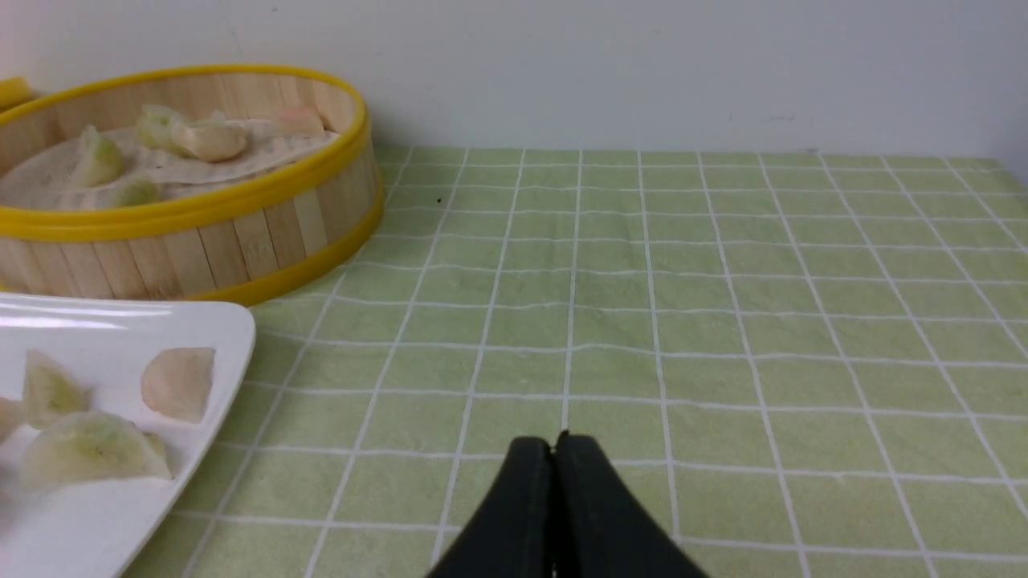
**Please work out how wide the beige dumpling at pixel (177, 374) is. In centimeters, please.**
3.2 cm.

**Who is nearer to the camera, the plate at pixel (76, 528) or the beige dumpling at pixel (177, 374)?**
The plate.

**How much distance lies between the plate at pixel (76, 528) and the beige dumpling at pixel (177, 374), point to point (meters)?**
0.080 m.

